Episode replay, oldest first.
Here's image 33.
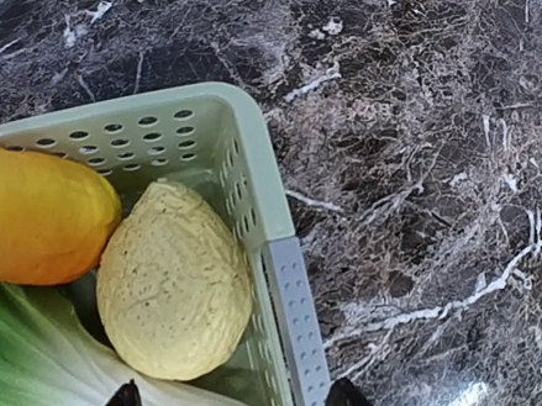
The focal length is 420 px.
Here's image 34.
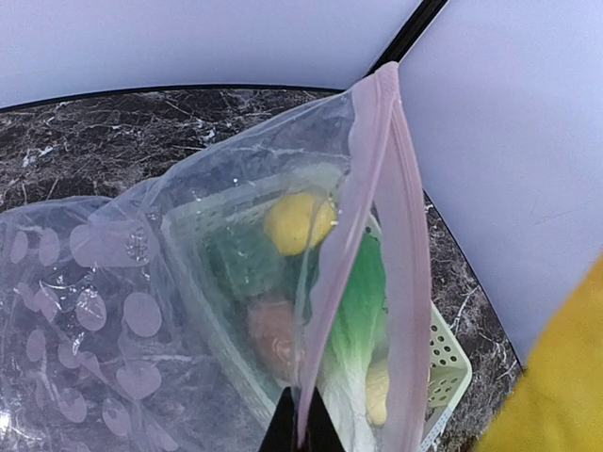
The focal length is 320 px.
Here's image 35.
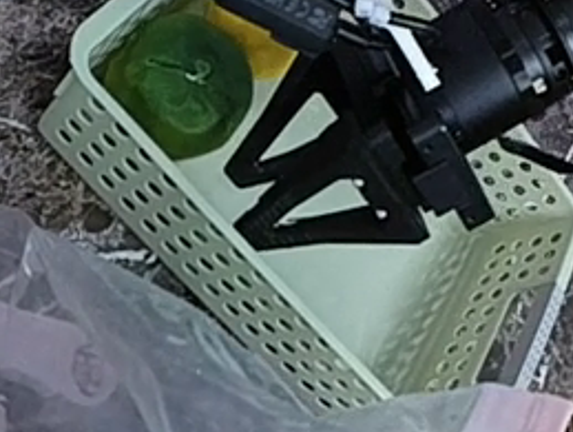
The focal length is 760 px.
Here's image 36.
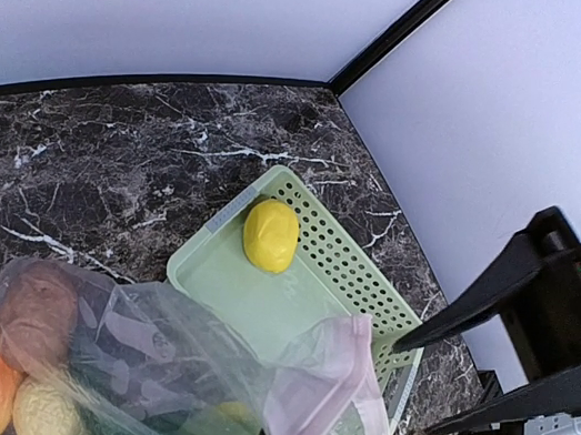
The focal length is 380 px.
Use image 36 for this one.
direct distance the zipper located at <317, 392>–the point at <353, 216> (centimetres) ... 54.3
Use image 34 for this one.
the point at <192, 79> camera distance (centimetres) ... 47.2
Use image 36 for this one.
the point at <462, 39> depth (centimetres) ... 63.3
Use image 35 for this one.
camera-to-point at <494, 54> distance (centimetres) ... 28.5
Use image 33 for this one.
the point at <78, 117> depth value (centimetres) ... 14.9
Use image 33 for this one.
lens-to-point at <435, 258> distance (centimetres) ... 24.6
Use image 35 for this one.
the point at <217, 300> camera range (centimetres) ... 37.5
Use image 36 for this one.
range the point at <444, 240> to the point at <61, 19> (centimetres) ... 75.8
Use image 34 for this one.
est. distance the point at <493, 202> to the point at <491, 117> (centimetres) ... 16.1
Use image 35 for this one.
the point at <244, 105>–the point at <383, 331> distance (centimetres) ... 17.0
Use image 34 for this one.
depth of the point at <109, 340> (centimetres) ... 24.3
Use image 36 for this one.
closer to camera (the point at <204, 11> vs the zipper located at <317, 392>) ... zipper located at <317, 392>
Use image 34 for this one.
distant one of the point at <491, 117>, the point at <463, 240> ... point at <463, 240>
